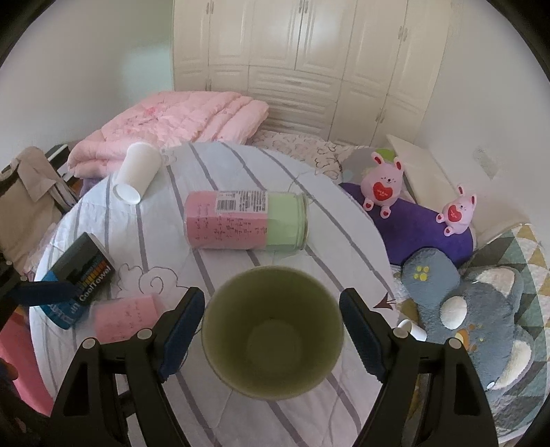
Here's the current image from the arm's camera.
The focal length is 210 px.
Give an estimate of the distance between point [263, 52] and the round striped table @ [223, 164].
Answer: 1.693 metres
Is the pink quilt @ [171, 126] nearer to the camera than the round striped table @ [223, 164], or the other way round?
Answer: the round striped table
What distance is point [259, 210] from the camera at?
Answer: 0.218 metres
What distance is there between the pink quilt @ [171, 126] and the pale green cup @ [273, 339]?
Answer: 1.058 metres
